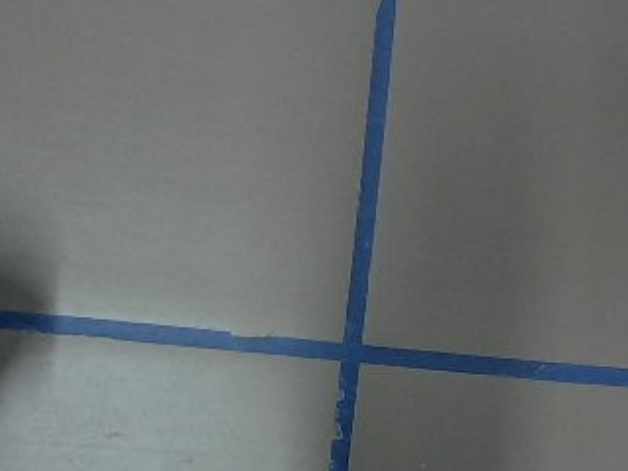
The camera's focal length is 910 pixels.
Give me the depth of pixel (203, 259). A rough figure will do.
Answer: about 48cm
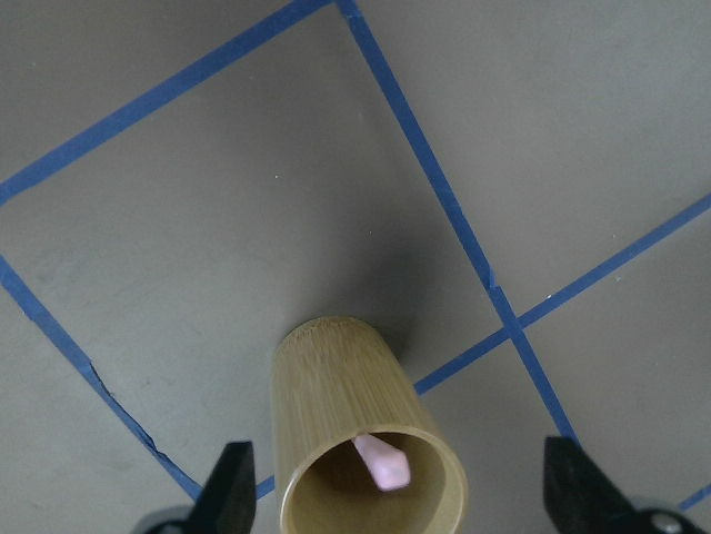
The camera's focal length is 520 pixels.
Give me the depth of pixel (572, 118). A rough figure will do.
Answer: about 32cm
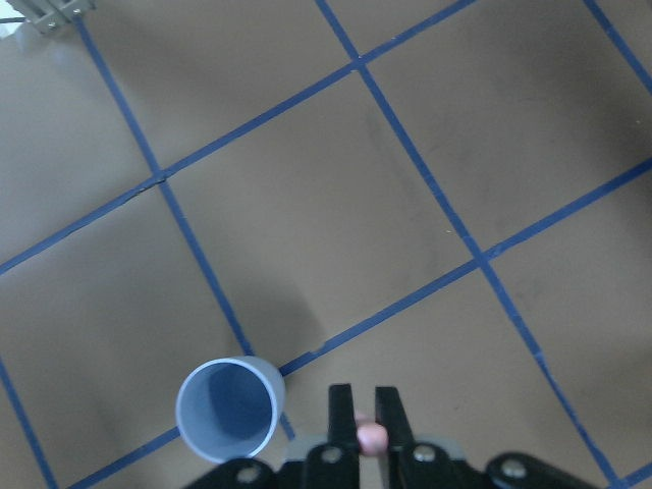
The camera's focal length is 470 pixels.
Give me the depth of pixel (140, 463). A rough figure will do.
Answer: about 47cm
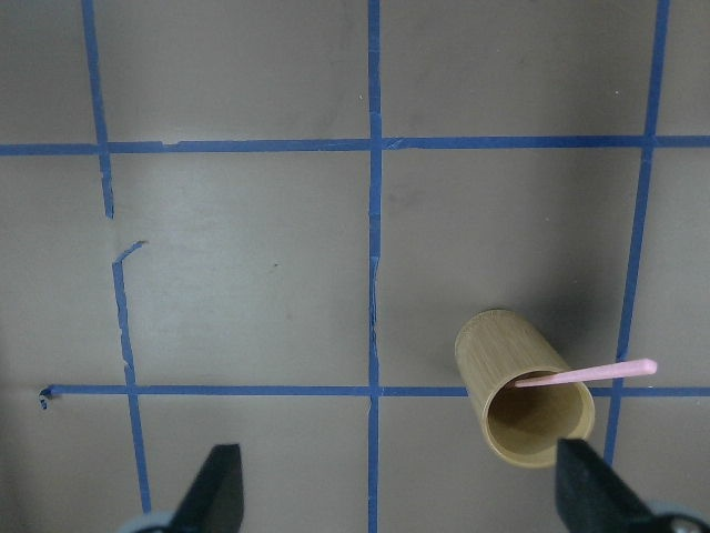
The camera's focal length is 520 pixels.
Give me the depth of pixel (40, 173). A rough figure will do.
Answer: about 47cm
